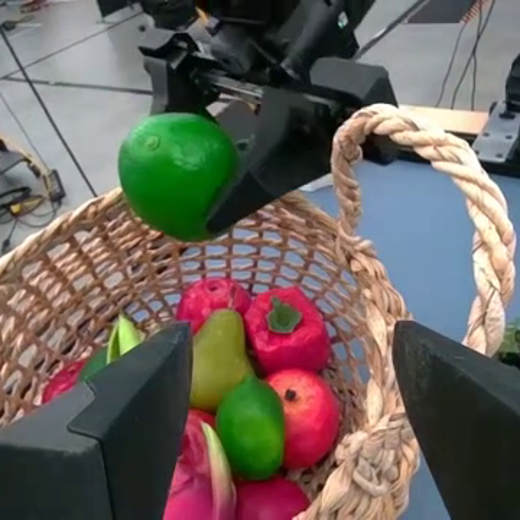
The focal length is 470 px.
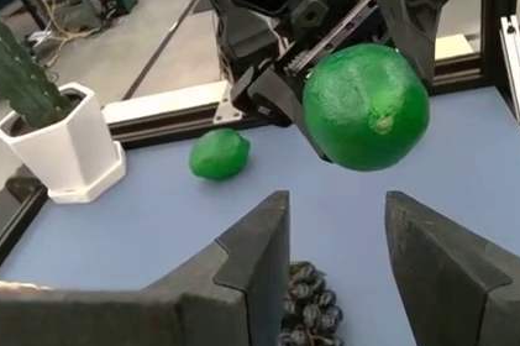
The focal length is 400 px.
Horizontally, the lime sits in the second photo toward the right.
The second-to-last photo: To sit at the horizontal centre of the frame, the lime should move right.
